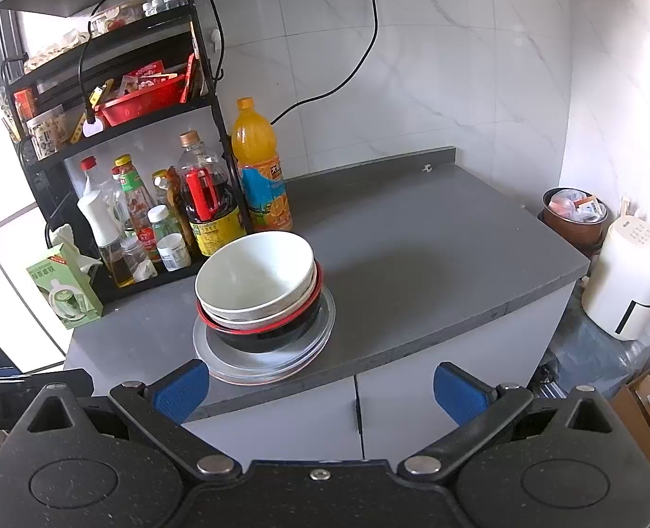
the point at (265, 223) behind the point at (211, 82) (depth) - 18.0 cm.
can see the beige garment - No.
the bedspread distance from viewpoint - Not in frame.
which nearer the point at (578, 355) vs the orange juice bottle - The orange juice bottle.
